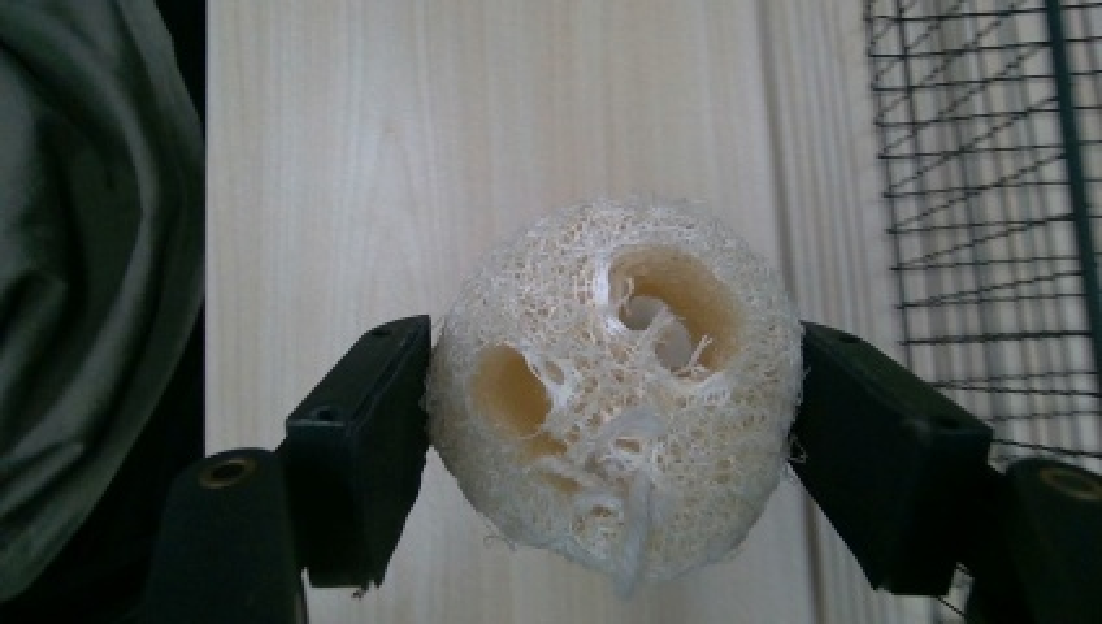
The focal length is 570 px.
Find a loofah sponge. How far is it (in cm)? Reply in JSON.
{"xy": [614, 396], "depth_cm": 7.9}
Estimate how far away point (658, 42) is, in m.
0.209
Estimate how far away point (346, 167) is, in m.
0.211
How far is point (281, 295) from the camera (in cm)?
20.7
